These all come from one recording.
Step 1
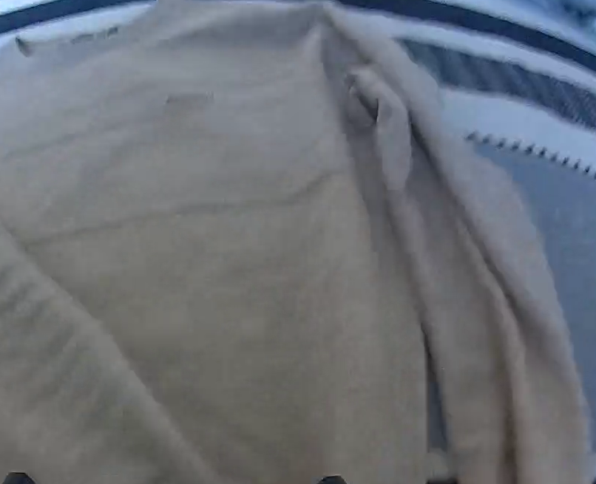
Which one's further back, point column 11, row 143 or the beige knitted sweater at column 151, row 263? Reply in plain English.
My answer is point column 11, row 143.
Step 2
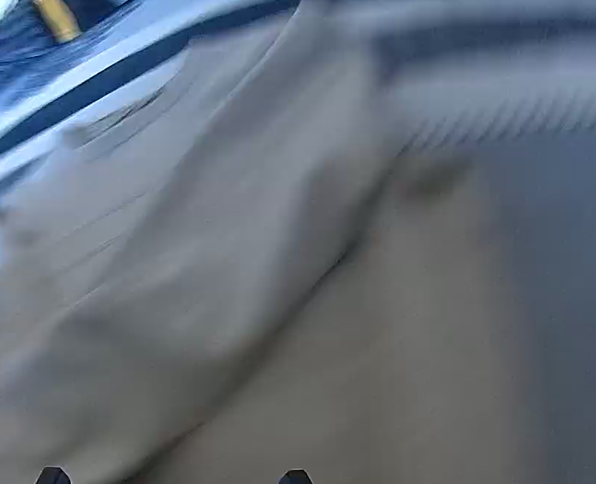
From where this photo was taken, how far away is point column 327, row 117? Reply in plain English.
29.3 cm or so.
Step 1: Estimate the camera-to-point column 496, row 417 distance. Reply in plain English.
Close to 17.7 cm.
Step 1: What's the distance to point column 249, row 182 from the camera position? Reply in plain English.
Estimated at 26.5 cm.
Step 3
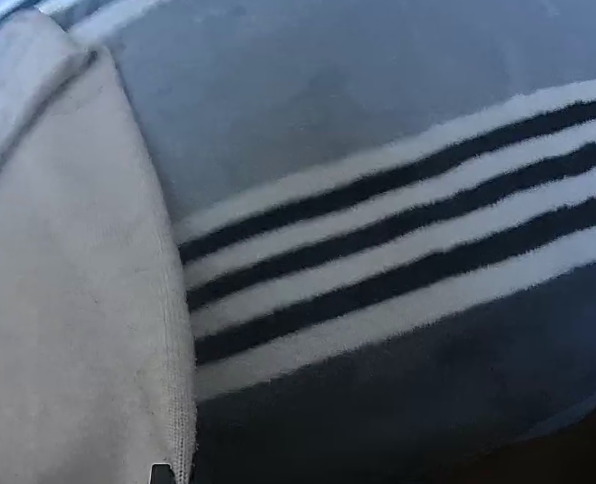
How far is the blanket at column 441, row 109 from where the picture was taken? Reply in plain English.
21.2 cm or so.
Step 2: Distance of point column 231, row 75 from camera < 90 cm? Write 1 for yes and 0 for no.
1
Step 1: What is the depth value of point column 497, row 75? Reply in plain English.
42.9 cm, roughly.
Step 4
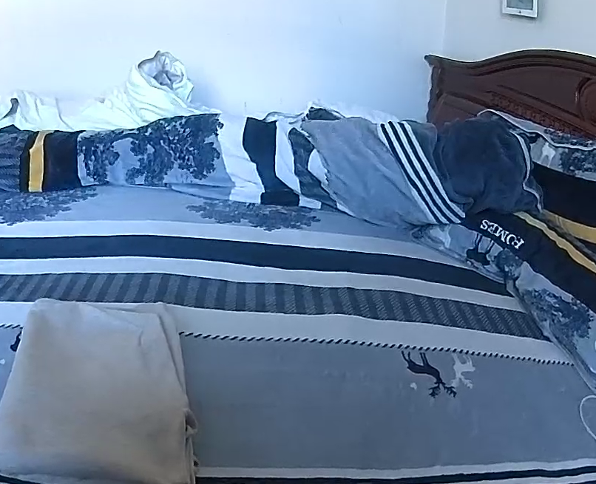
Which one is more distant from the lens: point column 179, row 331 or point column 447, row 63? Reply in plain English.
point column 447, row 63
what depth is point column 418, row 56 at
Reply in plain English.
The depth is 220.4 cm.
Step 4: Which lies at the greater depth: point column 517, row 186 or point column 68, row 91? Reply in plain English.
Point column 68, row 91 is deeper.
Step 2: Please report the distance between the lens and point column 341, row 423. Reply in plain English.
Point column 341, row 423 sits about 18.4 cm away.
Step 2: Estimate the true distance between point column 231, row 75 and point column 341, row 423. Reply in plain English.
It comes to 33.2 cm.
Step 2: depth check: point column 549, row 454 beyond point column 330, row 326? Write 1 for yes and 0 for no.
0
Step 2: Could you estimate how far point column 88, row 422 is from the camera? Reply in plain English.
Maybe 22.9 cm.
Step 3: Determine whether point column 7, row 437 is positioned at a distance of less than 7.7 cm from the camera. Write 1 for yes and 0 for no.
0
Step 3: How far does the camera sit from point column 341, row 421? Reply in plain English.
Roughly 15.2 cm from the viewpoint.
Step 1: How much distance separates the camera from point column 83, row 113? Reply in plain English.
Roughly 31.3 cm.
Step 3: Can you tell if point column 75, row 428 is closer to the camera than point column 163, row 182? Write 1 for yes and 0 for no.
1
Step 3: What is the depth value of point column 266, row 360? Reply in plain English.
16.5 cm.
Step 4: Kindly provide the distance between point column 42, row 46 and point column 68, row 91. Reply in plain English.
27.4 cm or so.
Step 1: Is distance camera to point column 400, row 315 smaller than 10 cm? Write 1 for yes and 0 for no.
0
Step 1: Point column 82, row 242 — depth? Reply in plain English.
24.1 cm, roughly.
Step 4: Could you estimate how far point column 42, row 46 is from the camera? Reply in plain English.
Estimated at 178.7 cm.
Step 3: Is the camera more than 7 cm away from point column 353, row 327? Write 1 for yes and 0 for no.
1
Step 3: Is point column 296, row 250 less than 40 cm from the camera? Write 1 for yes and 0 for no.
1
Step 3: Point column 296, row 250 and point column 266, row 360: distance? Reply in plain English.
It's about 4.8 cm.
